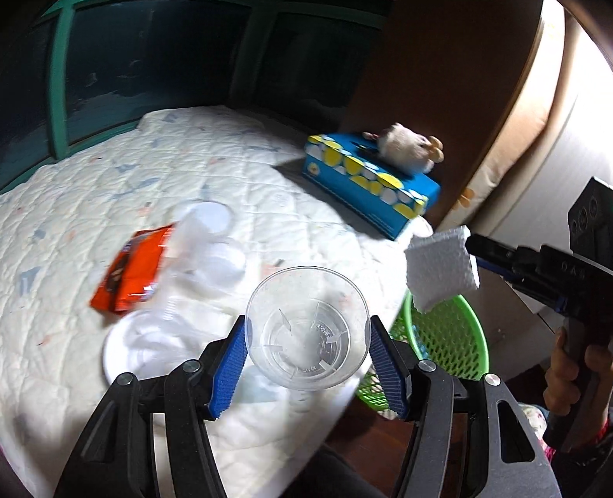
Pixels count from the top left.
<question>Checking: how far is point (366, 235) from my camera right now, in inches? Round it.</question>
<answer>14 in</answer>
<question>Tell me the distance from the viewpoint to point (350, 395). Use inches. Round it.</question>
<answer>8 in</answer>
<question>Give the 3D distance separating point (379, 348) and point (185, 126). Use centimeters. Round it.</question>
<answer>64 cm</answer>
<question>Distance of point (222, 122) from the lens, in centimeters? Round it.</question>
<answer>55 cm</answer>
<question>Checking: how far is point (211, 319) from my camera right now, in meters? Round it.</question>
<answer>0.21 m</answer>
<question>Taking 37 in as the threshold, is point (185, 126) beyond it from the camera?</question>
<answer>no</answer>
